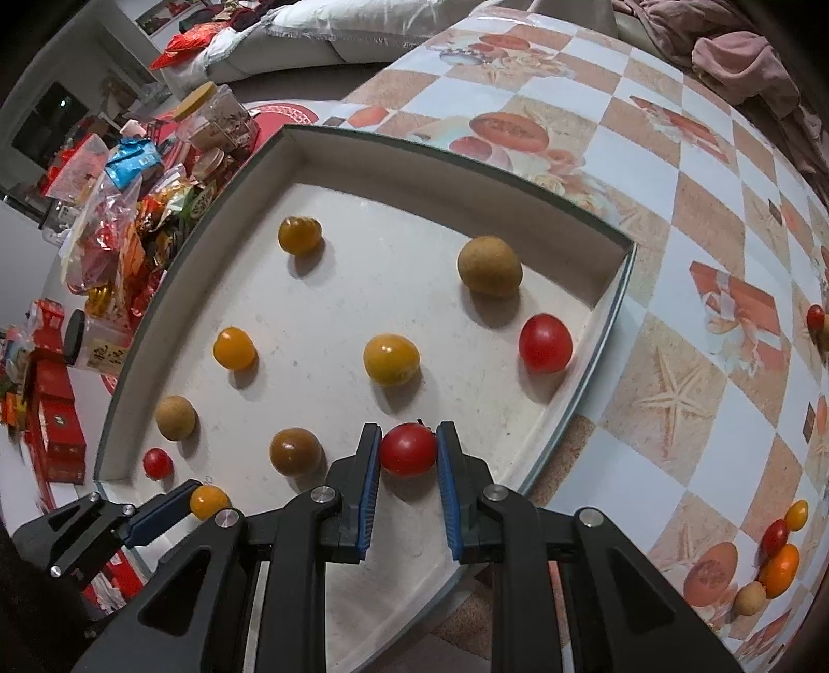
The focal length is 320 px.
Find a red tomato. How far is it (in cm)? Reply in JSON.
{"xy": [409, 449], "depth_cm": 11.0}
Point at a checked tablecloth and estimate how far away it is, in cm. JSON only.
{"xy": [673, 258], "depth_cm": 12.3}
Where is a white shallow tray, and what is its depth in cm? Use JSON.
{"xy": [331, 289], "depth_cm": 15.5}
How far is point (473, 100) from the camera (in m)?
0.173
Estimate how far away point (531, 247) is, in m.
0.139
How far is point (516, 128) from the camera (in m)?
0.160
